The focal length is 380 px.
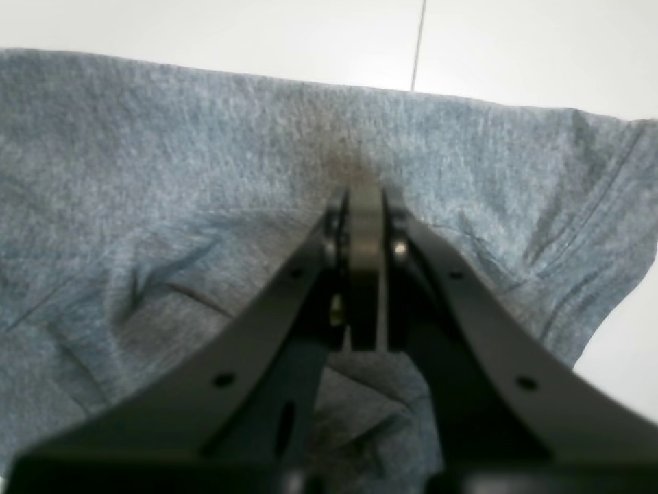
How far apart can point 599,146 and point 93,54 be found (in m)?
0.240

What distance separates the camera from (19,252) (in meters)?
0.185

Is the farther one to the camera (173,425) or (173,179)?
(173,179)

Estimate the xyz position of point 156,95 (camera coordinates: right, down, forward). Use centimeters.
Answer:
(-7.7, -6.8, 18.0)

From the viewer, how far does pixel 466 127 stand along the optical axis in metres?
0.173

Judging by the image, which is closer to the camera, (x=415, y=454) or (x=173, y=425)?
(x=173, y=425)

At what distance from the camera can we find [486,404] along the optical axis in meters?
0.058

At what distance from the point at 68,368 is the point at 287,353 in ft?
0.543

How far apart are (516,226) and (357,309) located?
11.7 cm

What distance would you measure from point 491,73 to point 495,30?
0.021m

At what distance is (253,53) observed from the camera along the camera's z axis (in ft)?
0.611

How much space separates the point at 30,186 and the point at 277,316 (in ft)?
0.569

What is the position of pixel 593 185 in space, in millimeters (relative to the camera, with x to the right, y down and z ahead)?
(129, -30, 168)

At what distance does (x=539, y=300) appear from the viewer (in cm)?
17.0

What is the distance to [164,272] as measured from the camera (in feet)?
0.594

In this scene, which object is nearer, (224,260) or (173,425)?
(173,425)

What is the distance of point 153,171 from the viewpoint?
18.2 cm

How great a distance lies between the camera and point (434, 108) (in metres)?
0.173

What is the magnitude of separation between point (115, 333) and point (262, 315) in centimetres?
13.9

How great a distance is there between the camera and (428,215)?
176 millimetres

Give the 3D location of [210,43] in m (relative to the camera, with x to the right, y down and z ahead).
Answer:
(-0.056, -0.098, 0.188)
